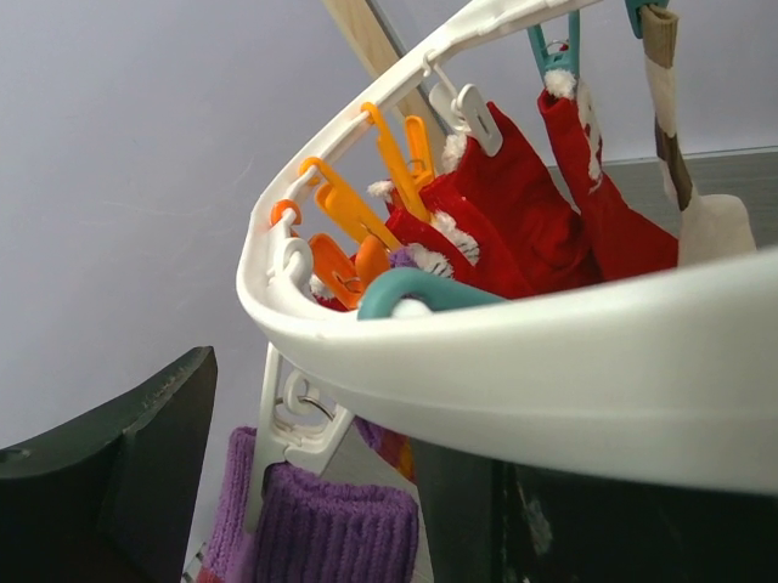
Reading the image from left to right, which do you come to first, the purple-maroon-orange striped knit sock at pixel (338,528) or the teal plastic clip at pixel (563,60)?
The purple-maroon-orange striped knit sock.
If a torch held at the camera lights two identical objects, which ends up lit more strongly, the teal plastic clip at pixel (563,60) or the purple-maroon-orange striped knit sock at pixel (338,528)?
The purple-maroon-orange striped knit sock.
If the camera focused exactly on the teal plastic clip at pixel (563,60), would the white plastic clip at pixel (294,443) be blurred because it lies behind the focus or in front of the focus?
In front of the focus.
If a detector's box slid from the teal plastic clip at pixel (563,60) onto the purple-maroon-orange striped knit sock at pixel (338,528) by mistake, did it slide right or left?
Left.
